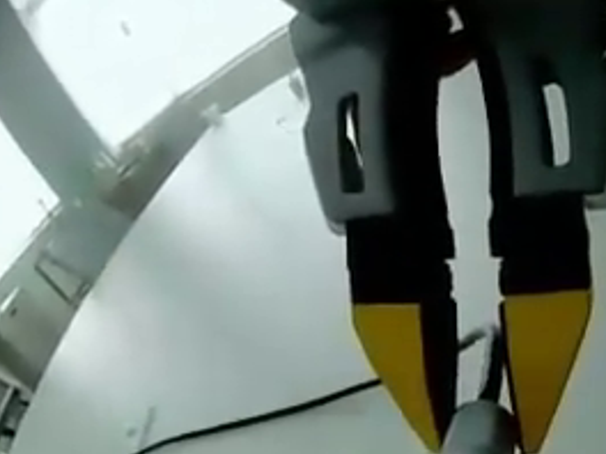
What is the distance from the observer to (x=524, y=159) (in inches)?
4.00

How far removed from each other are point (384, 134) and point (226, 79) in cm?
266.2

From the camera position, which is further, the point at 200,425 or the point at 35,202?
the point at 35,202

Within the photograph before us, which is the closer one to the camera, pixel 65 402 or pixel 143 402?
pixel 143 402

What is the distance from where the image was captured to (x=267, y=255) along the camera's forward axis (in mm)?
661

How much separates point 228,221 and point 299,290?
0.384m

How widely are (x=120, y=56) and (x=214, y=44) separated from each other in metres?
0.673

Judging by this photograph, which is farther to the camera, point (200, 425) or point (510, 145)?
point (200, 425)

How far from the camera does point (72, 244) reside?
157.6 cm

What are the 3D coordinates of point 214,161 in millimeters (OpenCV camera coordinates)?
(-266, -191, 1413)

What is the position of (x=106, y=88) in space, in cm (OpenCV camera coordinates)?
(-132.1, -89.1, 289.8)

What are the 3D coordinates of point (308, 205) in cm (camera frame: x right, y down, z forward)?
(0.8, -3.1, 70.6)

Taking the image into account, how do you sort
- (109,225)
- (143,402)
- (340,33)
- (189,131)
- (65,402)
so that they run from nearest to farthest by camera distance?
(340,33) < (143,402) < (65,402) < (109,225) < (189,131)

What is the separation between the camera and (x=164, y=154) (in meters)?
2.894

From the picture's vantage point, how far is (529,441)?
106 millimetres

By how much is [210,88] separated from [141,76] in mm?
519

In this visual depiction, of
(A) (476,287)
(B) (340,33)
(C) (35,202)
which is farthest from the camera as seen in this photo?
(C) (35,202)

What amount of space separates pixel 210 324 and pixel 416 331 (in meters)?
0.528

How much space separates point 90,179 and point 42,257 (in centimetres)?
68.5

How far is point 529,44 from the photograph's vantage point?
0.327 ft

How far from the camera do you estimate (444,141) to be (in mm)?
604

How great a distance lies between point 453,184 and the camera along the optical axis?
19.98 inches

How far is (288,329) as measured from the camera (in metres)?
0.492
